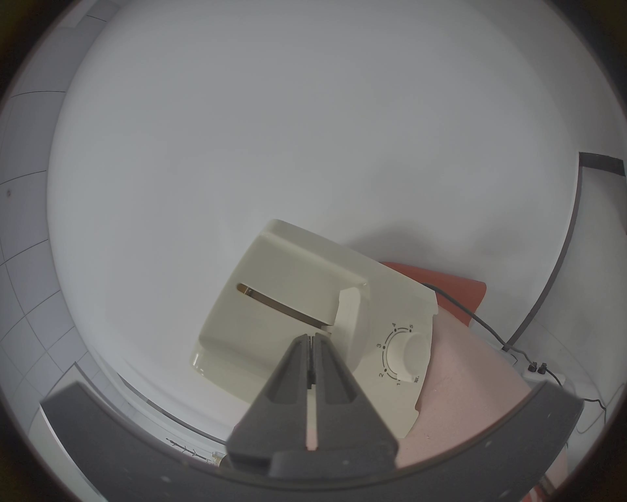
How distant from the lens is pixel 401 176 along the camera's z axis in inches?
9.02

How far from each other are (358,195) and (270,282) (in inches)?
7.97

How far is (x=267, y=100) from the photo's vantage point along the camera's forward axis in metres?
0.200

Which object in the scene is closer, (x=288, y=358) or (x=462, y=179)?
(x=288, y=358)

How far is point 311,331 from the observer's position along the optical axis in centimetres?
8.9

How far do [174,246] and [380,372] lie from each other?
396mm

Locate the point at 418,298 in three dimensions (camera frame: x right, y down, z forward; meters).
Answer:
(0.080, 0.036, 0.114)

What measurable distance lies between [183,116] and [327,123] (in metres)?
0.259

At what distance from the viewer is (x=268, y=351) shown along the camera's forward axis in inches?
3.07

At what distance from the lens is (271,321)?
0.276 ft

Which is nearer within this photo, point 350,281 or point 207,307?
point 350,281

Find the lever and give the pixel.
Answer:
(350, 312)

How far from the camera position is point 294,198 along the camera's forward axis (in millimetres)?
250

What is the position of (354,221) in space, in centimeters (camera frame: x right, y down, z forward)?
(6.4, -4.7, 25.9)

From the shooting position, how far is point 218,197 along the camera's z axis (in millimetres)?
254

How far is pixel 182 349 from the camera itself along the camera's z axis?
1.350 ft

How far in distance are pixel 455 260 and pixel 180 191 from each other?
1.735 feet

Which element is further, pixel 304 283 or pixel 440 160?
pixel 440 160
